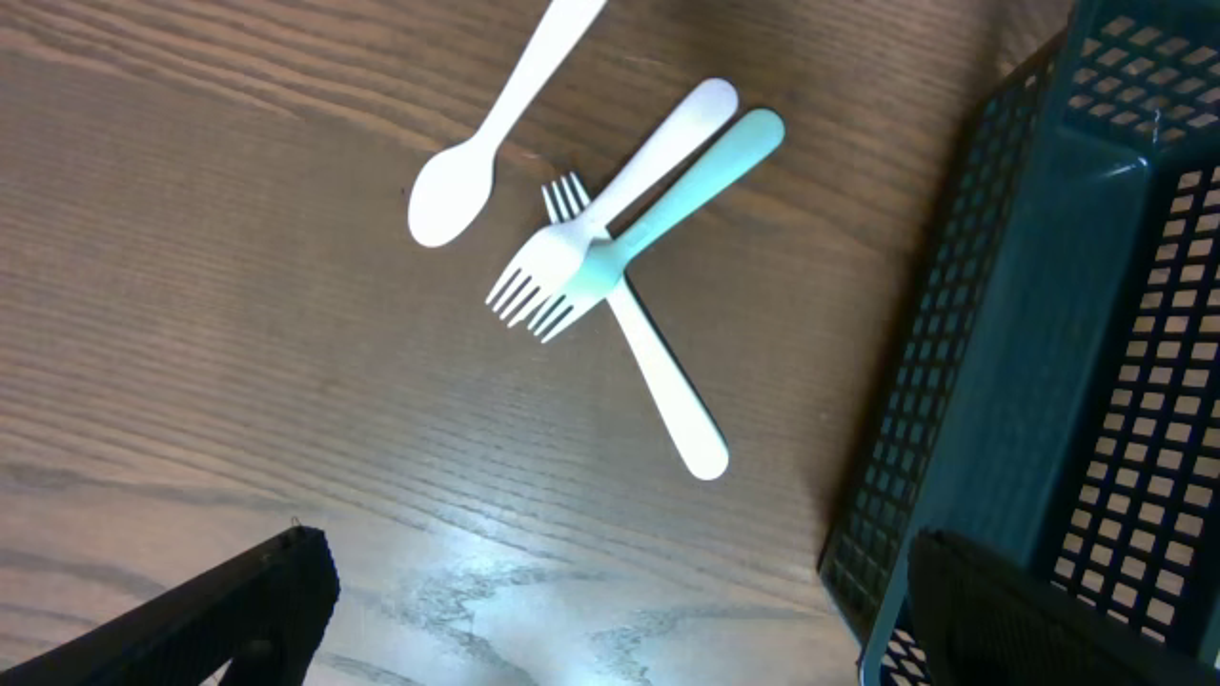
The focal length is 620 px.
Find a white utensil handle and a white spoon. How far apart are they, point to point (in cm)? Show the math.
White utensil handle: pixel (689, 420), depth ≈ 30.5 cm
White spoon: pixel (450, 191), depth ≈ 29.5 cm
Gap across the image ≈ 15.9 cm
Depth gap = 30.5 − 29.5 = 1.0 cm
Total distance = √(gap across the image² + depth gap²) = √(15.9² + 1.0²) = 15.9 cm
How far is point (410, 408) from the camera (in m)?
0.298
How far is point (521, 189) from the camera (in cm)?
30.0
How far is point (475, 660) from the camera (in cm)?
30.1
